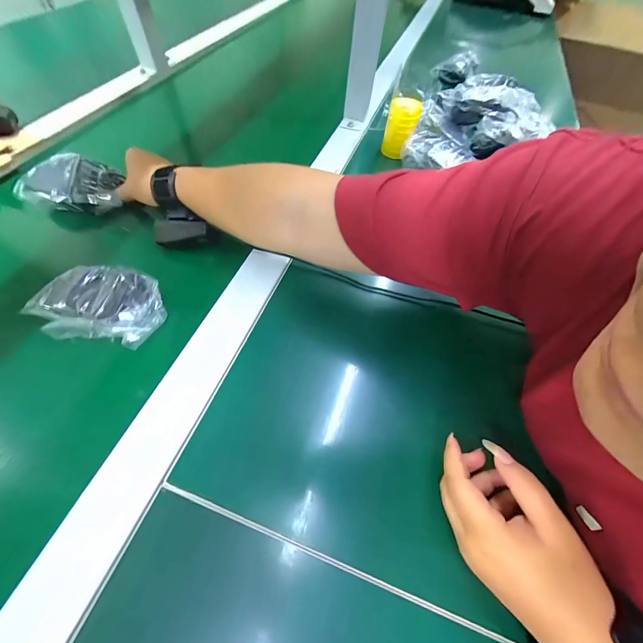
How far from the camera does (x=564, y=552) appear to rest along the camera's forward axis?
169 millimetres

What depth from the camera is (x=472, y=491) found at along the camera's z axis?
19.8 centimetres

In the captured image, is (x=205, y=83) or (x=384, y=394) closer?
(x=384, y=394)

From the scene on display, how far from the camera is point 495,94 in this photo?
434 millimetres

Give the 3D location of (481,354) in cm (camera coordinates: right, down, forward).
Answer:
(18.7, 3.8, 33.5)

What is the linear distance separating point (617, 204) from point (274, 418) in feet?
1.79

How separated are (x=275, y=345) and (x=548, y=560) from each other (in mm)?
471

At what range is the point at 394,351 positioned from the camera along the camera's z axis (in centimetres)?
39.3

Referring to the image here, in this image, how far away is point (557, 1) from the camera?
87.8 centimetres

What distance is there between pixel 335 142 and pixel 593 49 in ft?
3.20

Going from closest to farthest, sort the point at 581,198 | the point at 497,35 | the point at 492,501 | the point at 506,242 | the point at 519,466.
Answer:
the point at 581,198 → the point at 506,242 → the point at 519,466 → the point at 492,501 → the point at 497,35

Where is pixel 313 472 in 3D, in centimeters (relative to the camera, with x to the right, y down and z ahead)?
(-1.4, 27.0, 51.4)

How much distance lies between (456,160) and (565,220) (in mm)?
347

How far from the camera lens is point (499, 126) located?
442 mm

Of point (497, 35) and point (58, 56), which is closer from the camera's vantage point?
point (497, 35)

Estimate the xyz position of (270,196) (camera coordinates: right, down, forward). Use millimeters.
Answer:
(-48, -118, 271)

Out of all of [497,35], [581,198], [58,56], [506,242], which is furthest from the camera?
[58,56]

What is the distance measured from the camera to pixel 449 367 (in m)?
0.36

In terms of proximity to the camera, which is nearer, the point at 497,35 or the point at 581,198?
the point at 581,198

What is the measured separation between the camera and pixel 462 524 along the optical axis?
0.644 feet

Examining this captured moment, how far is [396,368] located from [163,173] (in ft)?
1.24

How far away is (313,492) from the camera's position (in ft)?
1.63

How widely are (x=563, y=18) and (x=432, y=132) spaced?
3.477 ft
